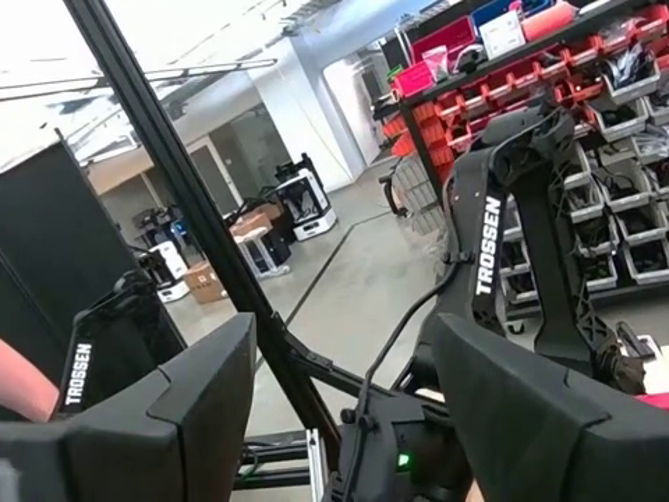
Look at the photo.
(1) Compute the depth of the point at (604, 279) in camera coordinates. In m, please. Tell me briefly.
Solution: It's 1.95 metres away.
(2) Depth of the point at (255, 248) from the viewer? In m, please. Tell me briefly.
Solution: Estimated at 4.62 metres.
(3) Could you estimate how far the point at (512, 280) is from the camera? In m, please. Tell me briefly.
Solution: 2.12 metres from the camera.
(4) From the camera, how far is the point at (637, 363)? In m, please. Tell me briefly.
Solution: Approximately 0.50 metres.
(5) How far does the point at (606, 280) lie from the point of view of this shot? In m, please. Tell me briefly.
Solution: Somewhere near 1.94 metres.
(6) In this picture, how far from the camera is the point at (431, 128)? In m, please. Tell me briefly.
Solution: 2.21 metres, roughly.
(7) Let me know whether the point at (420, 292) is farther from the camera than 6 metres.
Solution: nope
